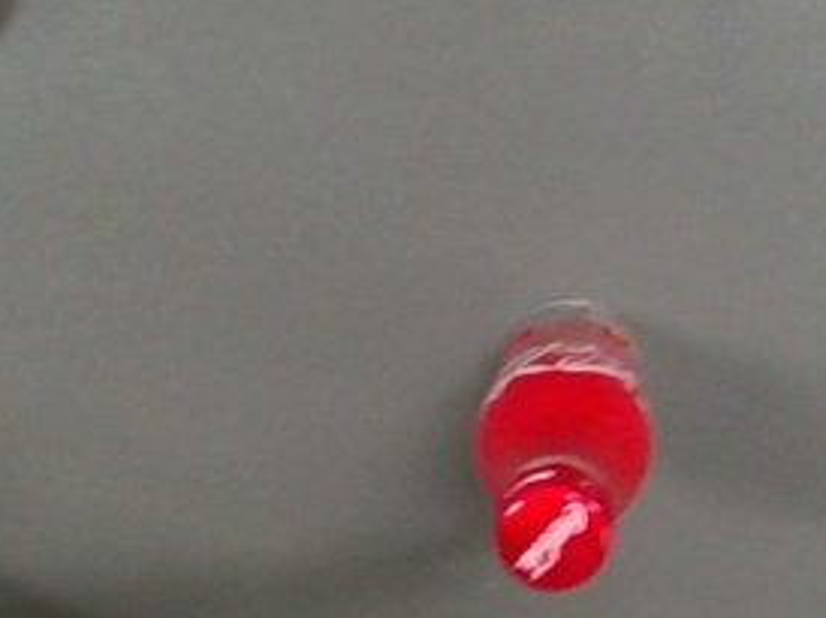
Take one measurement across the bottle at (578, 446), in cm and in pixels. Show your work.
Real span: about 4.8 cm
Endpoints: (477, 446), (649, 446)
Apparent span = 649 - 477 = 172 px
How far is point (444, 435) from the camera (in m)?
0.45
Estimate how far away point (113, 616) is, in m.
0.47
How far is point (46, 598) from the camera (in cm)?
47.4
